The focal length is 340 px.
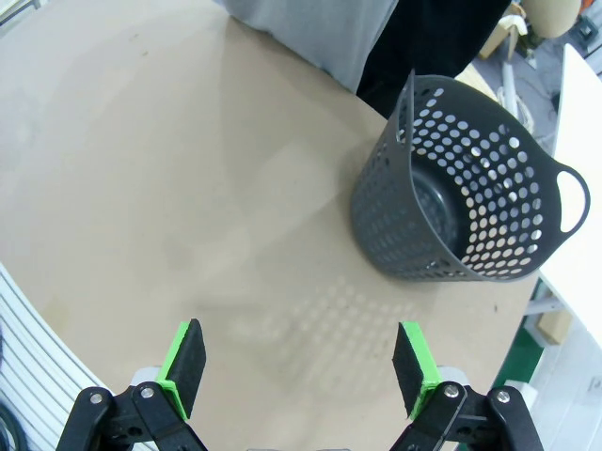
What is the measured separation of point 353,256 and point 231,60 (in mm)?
380

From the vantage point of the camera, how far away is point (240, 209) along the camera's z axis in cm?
45.7

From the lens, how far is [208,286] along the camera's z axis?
0.422 m

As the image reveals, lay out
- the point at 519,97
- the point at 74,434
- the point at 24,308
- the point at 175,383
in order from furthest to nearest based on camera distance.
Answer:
the point at 519,97 > the point at 24,308 > the point at 175,383 > the point at 74,434

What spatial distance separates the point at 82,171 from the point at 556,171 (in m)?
0.637

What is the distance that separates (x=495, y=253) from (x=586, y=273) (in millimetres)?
468

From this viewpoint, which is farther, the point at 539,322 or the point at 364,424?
the point at 539,322

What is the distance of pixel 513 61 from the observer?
7.049 feet

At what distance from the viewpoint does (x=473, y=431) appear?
81mm

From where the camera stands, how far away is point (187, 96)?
18.99 inches

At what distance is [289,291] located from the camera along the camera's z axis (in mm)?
444

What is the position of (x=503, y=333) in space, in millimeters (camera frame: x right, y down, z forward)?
(354, 171, 507)

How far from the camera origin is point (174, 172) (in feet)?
1.472

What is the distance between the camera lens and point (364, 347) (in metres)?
0.448

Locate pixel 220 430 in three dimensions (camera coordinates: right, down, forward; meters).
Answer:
(-0.104, 0.251, 0.379)

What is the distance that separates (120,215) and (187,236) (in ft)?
0.328

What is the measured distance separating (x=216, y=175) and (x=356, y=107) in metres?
0.262

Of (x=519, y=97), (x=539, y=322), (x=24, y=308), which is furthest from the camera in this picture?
(x=519, y=97)

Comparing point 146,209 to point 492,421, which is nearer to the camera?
point 492,421

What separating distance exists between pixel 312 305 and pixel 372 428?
0.202m

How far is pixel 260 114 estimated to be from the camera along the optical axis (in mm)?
501

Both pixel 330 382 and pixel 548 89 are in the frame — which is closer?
pixel 330 382

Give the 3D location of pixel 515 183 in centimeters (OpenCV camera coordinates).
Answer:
(28.9, -6.9, 39.3)
